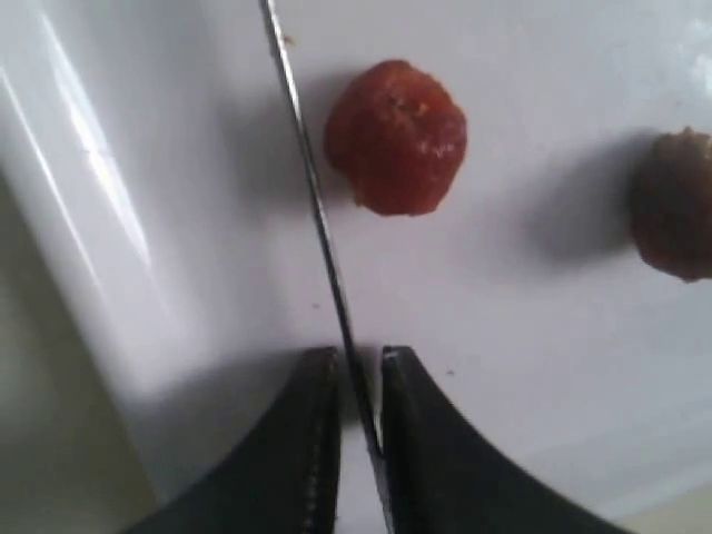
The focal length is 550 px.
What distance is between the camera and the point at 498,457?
7.6cm

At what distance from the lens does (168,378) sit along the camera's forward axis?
0.359 ft

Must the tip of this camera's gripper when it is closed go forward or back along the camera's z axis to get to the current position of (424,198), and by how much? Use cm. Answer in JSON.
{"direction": "back", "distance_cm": 2.6}

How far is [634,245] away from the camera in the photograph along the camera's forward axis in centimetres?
12.7

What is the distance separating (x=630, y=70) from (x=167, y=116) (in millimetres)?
92

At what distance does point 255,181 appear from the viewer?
10.5 centimetres

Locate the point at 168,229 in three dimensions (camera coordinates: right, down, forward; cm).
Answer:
(-3.5, -0.2, 10.4)

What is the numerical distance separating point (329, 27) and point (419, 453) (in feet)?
0.239

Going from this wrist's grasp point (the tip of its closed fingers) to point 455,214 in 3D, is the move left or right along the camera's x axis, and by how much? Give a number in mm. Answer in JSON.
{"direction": "right", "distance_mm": 20}

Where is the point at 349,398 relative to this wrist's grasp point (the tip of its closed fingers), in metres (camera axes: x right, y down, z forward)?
(-0.003, 0.004, 0.005)

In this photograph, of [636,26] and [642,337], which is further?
[642,337]

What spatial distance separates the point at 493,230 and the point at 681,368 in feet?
0.227

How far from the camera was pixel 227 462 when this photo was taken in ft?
0.242

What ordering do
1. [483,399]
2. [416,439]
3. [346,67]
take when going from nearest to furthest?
[416,439] → [346,67] → [483,399]

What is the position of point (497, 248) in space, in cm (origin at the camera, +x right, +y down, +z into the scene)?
(3.1, 0.1, 12.0)

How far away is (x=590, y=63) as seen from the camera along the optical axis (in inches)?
4.37

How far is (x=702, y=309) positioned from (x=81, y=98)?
0.478ft

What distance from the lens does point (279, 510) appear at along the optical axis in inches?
2.43

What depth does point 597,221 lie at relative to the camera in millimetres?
123

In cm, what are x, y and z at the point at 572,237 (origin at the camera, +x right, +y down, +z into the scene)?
(4.9, -0.1, 12.3)

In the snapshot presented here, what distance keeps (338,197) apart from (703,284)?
0.094 metres

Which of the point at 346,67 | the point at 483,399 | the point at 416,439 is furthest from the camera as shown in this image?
the point at 483,399

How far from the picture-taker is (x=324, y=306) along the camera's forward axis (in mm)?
116

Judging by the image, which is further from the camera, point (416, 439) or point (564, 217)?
point (564, 217)

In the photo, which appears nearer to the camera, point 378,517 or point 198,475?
point 198,475

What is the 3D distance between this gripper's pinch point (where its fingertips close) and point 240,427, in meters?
0.028

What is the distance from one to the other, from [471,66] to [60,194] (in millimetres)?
78
